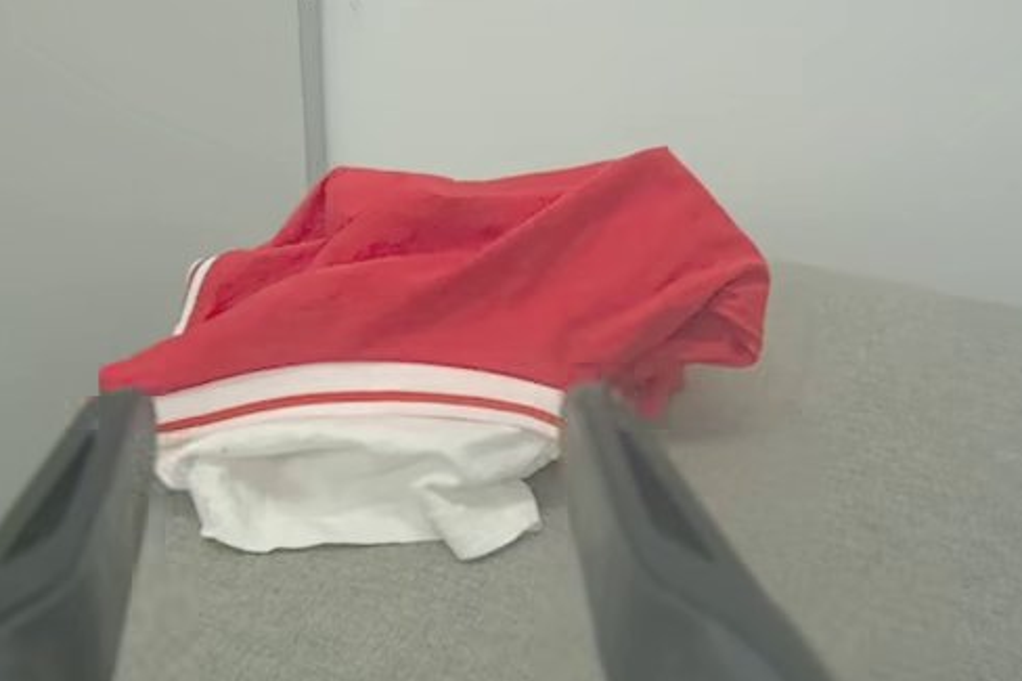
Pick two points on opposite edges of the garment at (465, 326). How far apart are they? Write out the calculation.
True span ≈ 20.7 cm
Endpoints: (195, 513), (690, 172)
Span in pixels = √((690 − 195)² + (513 − 172)²) = 601 px
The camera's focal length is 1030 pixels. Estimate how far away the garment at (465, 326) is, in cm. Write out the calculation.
Distance = focal length × true span ÷ span in pixels = 1030 × 20.7 ÷ 601 = 35.5 cm
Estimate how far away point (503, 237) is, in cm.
34.2
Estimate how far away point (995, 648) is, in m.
0.280
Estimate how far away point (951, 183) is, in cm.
68.5
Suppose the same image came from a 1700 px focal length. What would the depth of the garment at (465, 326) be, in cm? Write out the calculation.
Distance = focal length × true span ÷ span in pixels = 1700 × 20.7 ÷ 601 = 58.6 cm
